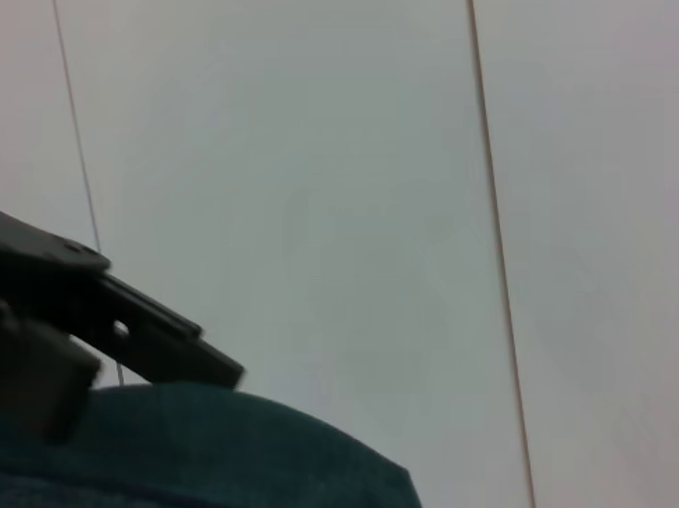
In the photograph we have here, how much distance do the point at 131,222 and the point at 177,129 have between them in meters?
0.085

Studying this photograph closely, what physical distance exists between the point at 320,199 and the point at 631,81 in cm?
18.6

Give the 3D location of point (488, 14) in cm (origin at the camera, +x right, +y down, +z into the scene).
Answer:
(7.2, -11.7, 41.9)

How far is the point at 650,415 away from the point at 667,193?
10.6 centimetres

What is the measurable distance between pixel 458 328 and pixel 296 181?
133 millimetres

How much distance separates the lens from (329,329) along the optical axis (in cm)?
50.9

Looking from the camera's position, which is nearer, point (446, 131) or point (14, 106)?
point (446, 131)

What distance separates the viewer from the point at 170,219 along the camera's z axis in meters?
0.578

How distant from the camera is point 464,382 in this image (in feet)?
1.507

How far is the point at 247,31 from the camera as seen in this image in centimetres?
51.1

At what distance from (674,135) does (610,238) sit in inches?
2.12

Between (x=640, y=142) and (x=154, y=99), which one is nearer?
(x=640, y=142)

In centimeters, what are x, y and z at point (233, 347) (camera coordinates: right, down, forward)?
(-7.1, 6.3, 56.3)

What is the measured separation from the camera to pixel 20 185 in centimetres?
67.9

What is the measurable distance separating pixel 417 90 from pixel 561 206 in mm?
98

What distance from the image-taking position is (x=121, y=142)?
1.954 feet

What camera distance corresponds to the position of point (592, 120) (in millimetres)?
398

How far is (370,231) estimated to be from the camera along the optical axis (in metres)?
0.480

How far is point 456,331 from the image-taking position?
0.457 meters

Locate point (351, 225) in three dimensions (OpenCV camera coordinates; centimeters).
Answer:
(0.7, -1.6, 48.6)

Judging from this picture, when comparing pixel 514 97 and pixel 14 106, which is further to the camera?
pixel 14 106
